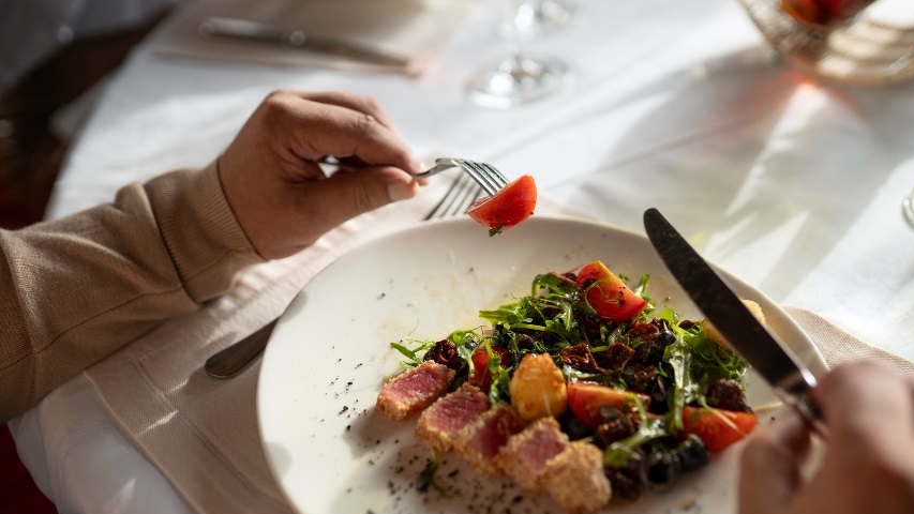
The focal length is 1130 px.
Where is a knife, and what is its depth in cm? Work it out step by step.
Position in the image: (735, 319)
Edge pixels: (643, 214), (823, 428)
Size in the image = √((823 − 643)² + (428 − 214)²) = 280 px
Real size ≈ 13.0 cm
Depth = focal length × real size ÷ size in the image = 1130 × 13.0 ÷ 280 = 52.5 cm
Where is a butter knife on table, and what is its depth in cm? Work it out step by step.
Position in the image: (299, 41)
Edge pixels: (200, 24), (410, 62)
Size in the image = √((410 − 200)² + (62 − 24)²) = 213 px
Real size ≈ 16.7 cm
Depth = focal length × real size ÷ size in the image = 1130 × 16.7 ÷ 213 = 88.6 cm
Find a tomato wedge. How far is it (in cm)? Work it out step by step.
Position in the image: (596, 399)
Edge pixels: (568, 403), (648, 396)
Size in the image = √((648 − 568)² + (403 − 396)²) = 80 px
Real size ≈ 3.8 cm
Depth = focal length × real size ÷ size in the image = 1130 × 3.8 ÷ 80 = 53.7 cm
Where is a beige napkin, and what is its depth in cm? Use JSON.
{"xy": [326, 14], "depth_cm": 93.1}
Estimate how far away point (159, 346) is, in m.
0.622
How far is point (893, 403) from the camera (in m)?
0.454
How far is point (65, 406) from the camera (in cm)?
59.1
